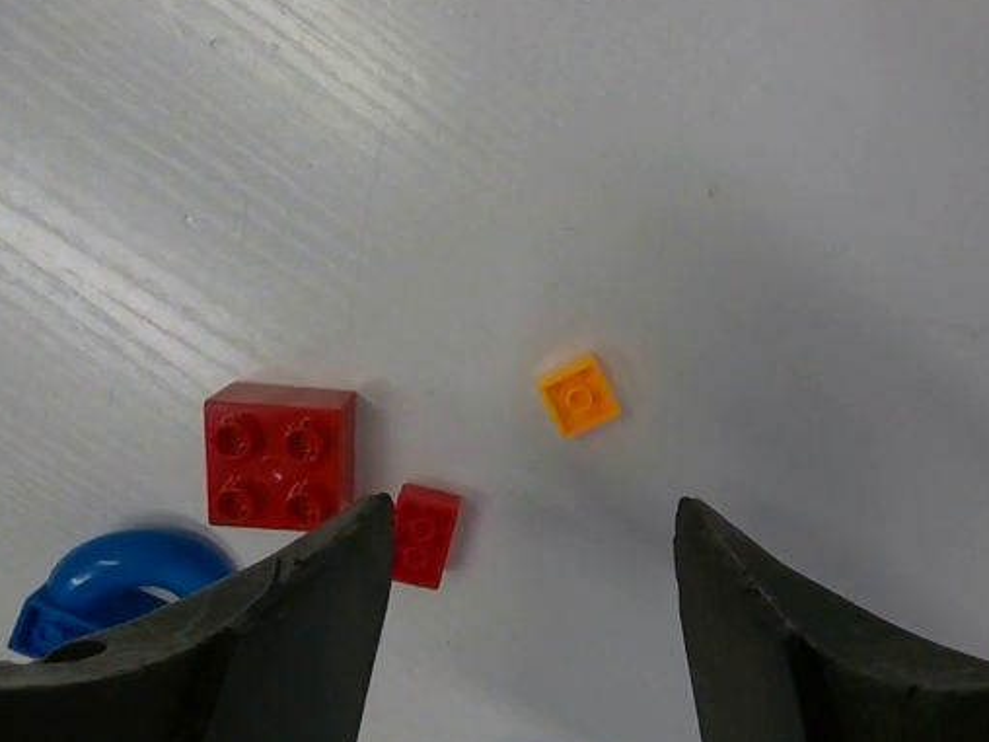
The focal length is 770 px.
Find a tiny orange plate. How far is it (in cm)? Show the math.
Location: (579, 392)
Opposite edges: (563, 362), (595, 426)
Size in the image = sqrt((595 - 563)^2 + (426 - 362)^2) = 72 px
True size ≈ 1.8 cm
Depth = focal length * true size / size in the image = 770 * 1.8 / 72 = 19.2 cm
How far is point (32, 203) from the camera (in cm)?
17.9
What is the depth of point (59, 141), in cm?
17.5
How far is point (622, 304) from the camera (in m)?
0.192
